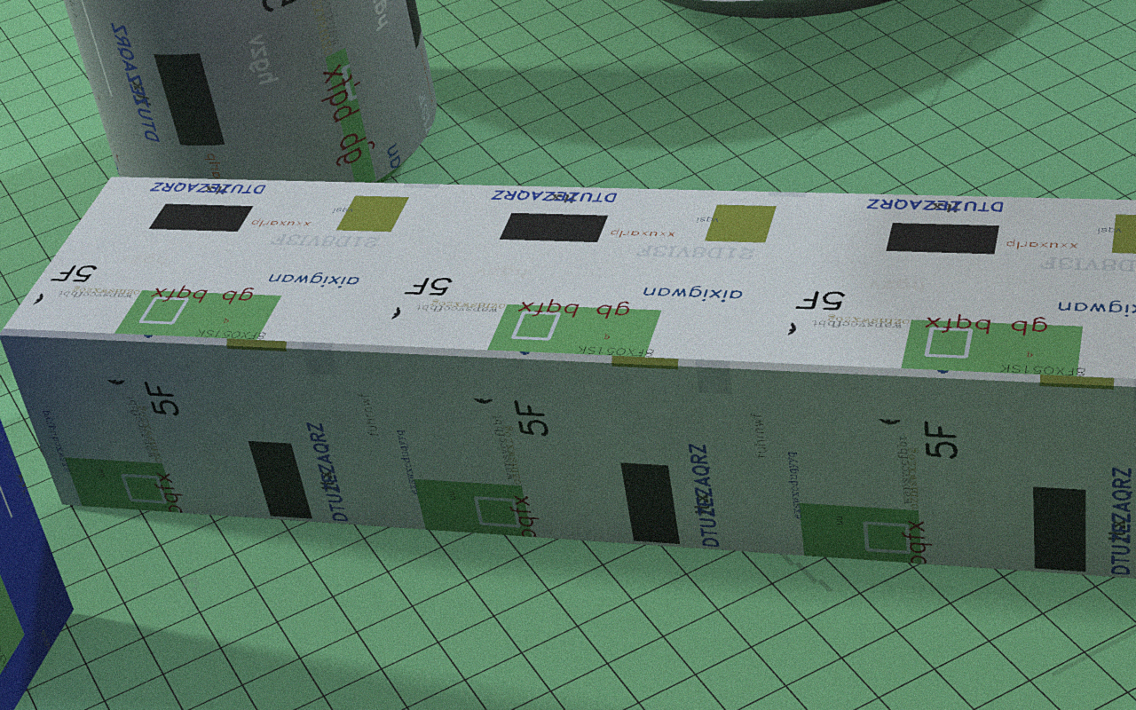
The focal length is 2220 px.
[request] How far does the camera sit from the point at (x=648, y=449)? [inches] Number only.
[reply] 13.4
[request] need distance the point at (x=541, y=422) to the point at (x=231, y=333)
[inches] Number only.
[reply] 2.0
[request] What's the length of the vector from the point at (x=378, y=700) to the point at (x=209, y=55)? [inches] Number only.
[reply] 5.4
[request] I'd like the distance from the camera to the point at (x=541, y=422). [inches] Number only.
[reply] 13.5
